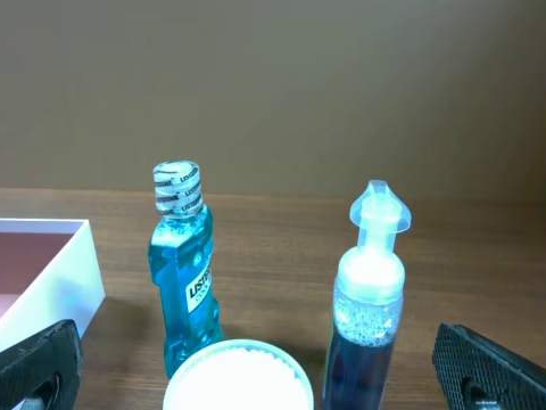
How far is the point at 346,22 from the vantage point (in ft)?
1.709

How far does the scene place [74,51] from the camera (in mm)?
540

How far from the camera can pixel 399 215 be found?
0.219 metres

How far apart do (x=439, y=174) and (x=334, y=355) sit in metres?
0.478

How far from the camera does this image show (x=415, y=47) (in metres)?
0.536

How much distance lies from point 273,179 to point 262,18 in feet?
0.812

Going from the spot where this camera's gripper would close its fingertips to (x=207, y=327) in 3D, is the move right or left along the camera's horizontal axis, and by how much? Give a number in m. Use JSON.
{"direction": "left", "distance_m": 0.050}

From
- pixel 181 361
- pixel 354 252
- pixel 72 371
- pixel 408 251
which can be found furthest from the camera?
pixel 408 251

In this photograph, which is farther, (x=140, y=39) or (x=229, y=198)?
(x=229, y=198)

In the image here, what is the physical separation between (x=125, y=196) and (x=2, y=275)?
0.861ft

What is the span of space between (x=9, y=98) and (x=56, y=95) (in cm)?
7.7

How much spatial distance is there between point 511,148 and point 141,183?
0.621 m

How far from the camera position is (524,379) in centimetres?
6.6

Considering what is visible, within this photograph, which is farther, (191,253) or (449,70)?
(449,70)

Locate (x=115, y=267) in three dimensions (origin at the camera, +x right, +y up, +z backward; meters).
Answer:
(-0.190, -0.075, -0.441)

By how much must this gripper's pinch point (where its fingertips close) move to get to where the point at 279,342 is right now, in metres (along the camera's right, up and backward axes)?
(0.007, -0.093, -0.248)

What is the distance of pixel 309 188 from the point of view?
64.0cm

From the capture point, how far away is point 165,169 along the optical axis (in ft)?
0.803

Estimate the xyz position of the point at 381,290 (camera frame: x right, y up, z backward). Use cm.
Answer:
(6.3, -5.0, -21.5)

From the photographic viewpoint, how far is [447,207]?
24.35 inches

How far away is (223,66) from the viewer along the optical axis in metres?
0.549

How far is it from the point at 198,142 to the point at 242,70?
0.448 ft

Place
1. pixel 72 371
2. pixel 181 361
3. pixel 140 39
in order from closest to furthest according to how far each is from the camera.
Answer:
1. pixel 72 371
2. pixel 181 361
3. pixel 140 39

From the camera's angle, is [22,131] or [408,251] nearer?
[408,251]

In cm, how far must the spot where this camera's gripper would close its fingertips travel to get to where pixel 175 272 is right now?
16.6

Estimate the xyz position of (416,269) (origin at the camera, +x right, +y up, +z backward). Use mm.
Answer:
(176, -79, -455)

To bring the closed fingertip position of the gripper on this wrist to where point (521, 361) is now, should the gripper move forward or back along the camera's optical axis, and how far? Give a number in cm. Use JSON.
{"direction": "back", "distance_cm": 2.3}
